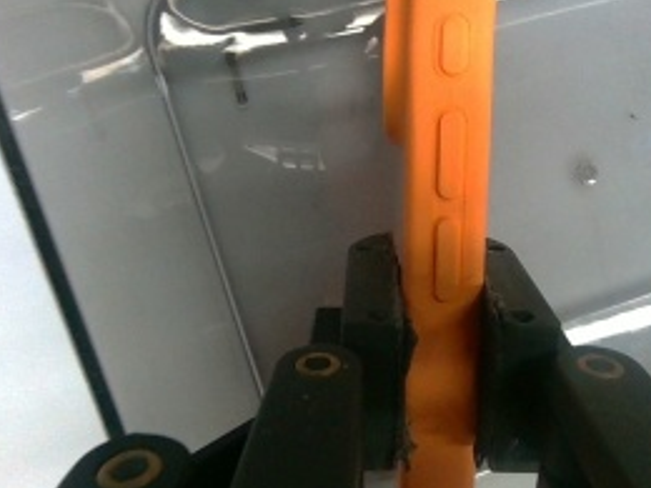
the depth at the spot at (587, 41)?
Depth: 0.159 meters.
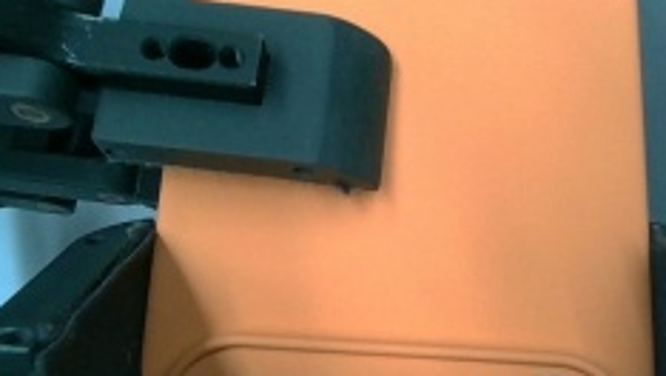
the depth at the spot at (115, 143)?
Depth: 0.084 meters.
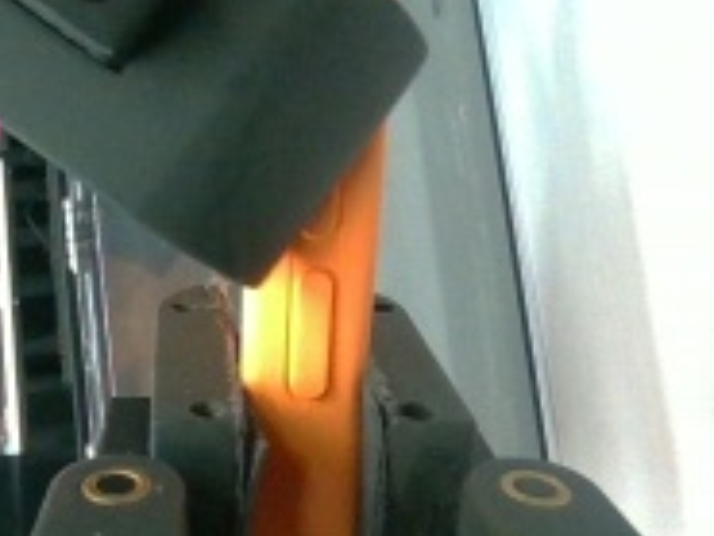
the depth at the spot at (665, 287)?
Depth: 0.169 meters.
